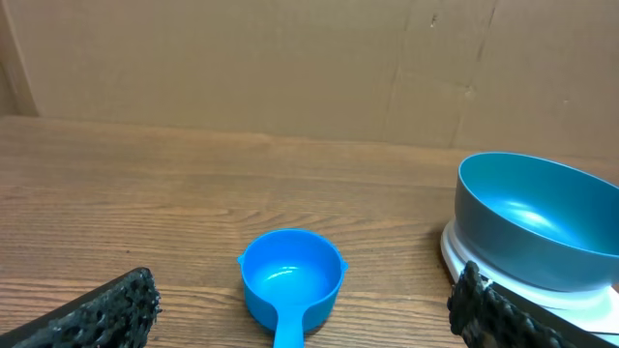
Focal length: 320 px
1. Fingertips to the bright blue bowl at 293,265: how far?
8.9 inches
2. Say whether the arm needs to shift left or right to align with the white scale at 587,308.
right
3. According to the camera on the gripper, do we move up or down to point at the white scale?
down
